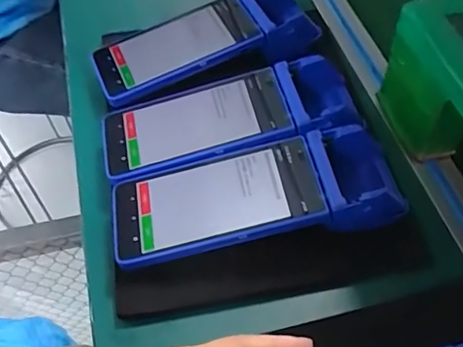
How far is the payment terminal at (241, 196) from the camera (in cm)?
39.0
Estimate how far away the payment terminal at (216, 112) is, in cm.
44.3
